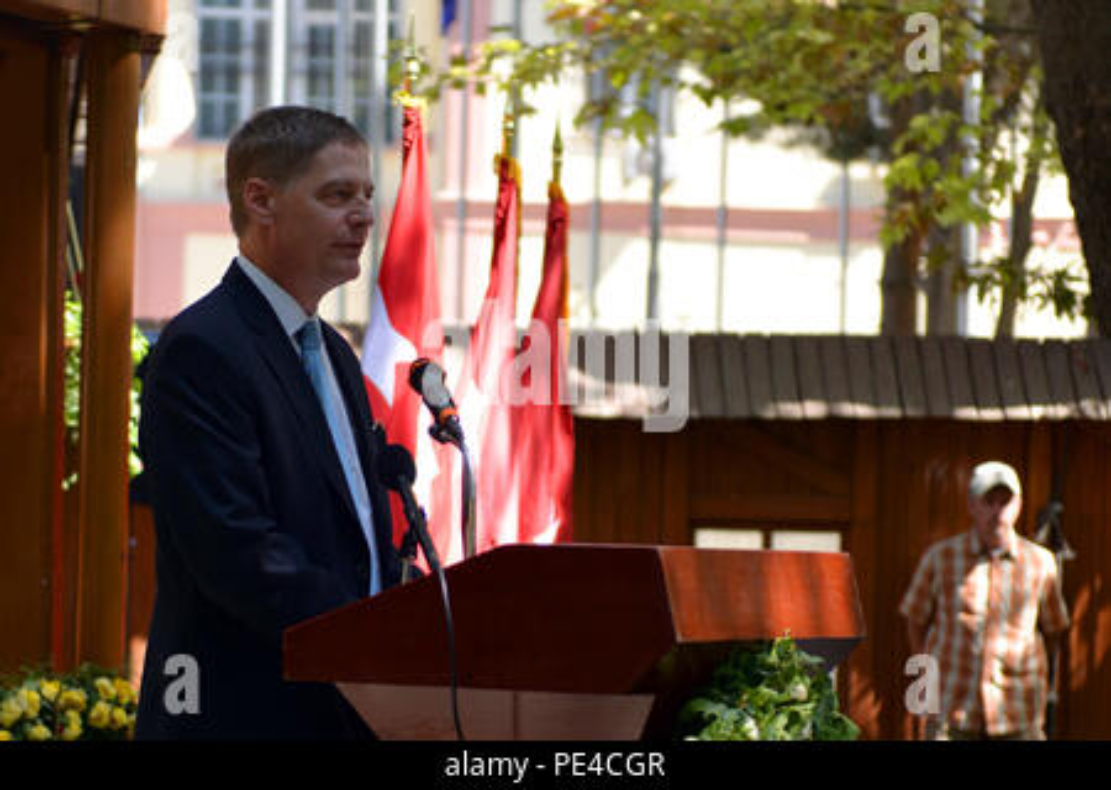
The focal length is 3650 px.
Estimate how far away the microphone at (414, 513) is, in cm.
549.2
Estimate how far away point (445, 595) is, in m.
5.401
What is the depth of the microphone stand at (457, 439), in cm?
564.2
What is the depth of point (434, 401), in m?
5.674
